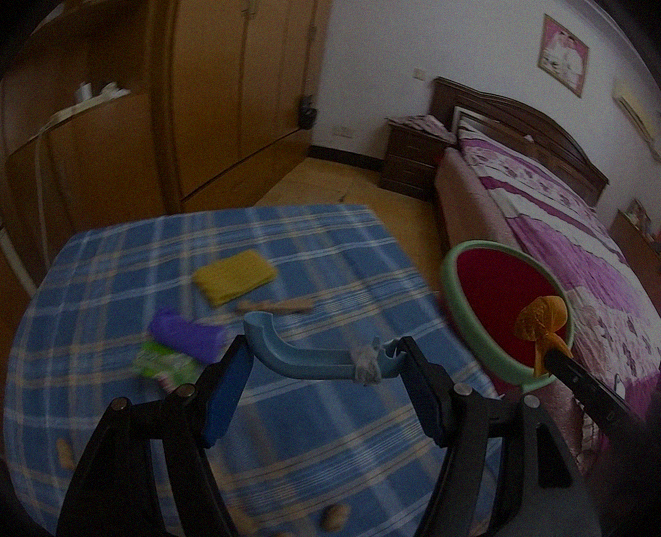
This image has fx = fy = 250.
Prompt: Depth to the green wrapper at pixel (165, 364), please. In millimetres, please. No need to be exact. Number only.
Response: 162

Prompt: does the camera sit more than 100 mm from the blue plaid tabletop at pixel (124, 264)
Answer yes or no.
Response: yes

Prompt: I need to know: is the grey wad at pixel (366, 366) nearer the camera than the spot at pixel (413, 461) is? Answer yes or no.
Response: yes

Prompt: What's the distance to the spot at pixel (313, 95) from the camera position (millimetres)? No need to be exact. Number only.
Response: 1605

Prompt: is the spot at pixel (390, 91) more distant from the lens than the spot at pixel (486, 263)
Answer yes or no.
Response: yes

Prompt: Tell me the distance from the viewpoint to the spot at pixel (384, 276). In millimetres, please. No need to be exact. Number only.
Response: 312

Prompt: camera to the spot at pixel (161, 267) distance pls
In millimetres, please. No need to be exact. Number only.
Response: 270

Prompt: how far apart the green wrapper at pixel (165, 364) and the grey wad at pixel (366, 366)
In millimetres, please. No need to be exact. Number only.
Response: 158

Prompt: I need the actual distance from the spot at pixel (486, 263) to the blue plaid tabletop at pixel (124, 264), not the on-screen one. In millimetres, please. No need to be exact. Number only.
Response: 560

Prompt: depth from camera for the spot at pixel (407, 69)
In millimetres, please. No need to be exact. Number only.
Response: 1422

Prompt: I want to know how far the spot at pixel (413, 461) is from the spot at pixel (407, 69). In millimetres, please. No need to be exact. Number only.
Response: 2220

